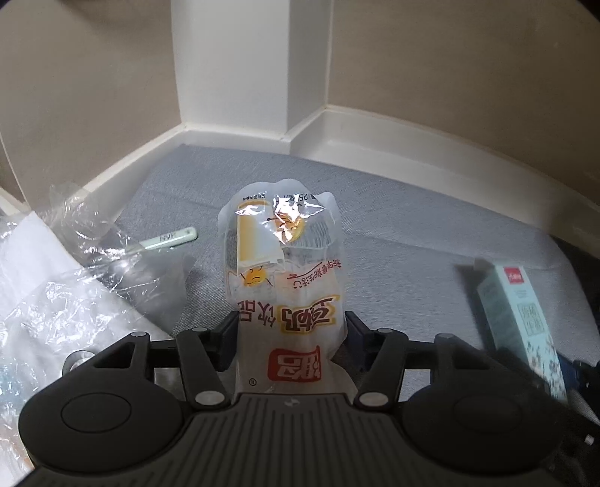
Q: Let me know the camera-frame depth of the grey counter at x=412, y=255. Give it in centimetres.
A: about 23.3 centimetres
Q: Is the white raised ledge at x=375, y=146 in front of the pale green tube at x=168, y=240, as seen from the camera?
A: nope
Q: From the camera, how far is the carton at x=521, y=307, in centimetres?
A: about 14.6 centimetres
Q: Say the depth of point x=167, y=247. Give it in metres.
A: about 0.223 metres
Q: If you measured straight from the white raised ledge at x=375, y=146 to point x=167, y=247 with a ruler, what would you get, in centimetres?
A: about 33.2 centimetres
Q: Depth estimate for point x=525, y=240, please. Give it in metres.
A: about 0.248 metres
